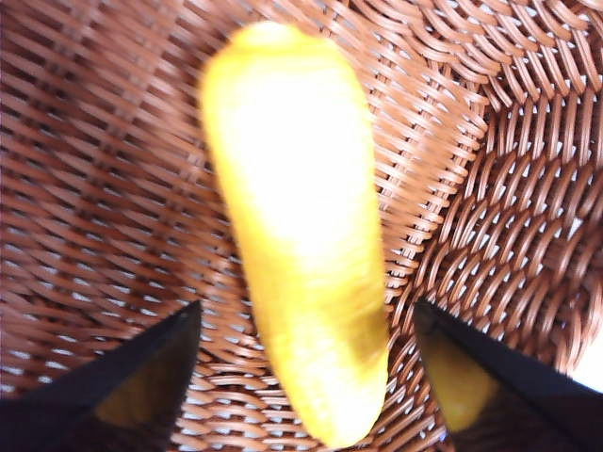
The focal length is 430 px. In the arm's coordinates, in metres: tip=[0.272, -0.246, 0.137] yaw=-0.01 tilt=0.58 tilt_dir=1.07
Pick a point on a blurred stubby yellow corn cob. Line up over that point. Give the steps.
Blurred stubby yellow corn cob: pixel (302, 234)
Where the gripper would land: (301, 312)
Error right in the picture ≈ -0.002 m
Error up in the picture ≈ 0.024 m
Picture right, in the arm's axes = (cos(yaw), sin(yaw)) = (cos(-0.01), sin(-0.01)) = (1.000, -0.010)
Picture up, in the arm's axes = (-sin(yaw), cos(yaw)) = (0.010, 1.000)
Move = error right * picture right + error up * picture up = -0.002 * (1.000, -0.010) + 0.024 * (0.010, 1.000) = (-0.002, 0.024) m
Goal = tip + move = (0.272, -0.246) + (-0.002, 0.024) = (0.270, -0.222) m
Length of the move = sqrt((-0.002)^2 + 0.024^2) = 0.024 m
Already lined up (within 0.02 m)? 0.024 >= 0.02, so no
